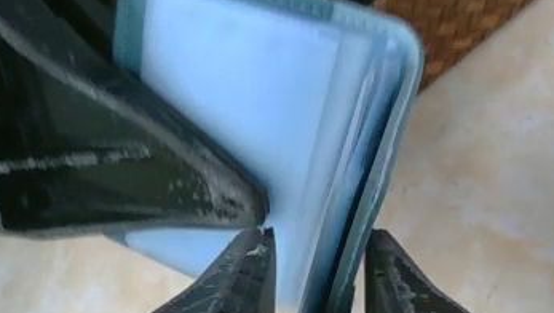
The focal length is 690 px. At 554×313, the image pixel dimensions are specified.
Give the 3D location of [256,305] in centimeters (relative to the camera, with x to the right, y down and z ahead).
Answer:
(-0.3, 2.4, 11.0)

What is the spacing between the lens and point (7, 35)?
0.182 meters

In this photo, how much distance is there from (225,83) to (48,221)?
71mm

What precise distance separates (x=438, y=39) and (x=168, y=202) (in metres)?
0.194

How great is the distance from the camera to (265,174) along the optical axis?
7.83 inches

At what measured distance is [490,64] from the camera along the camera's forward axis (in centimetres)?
35.7

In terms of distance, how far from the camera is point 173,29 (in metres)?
0.185

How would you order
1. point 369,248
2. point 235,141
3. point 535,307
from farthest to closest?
point 535,307
point 235,141
point 369,248

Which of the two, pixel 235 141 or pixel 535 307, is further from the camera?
pixel 535 307

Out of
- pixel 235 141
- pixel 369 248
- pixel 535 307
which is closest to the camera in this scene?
pixel 369 248

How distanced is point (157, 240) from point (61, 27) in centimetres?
7.0

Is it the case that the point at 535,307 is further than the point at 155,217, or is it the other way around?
the point at 535,307

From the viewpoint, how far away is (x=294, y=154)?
0.193 meters

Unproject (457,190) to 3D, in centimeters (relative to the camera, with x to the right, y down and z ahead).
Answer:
(9.2, 1.7, 34.5)

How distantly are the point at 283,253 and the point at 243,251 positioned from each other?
0.082m

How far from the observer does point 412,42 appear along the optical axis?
0.167m

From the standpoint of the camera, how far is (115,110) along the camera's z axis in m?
0.193

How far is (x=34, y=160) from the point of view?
0.204 meters

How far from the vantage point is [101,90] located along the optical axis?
0.188 metres

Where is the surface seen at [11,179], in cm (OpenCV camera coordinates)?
(-7.6, 0.7, 20.7)

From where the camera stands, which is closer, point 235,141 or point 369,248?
point 369,248
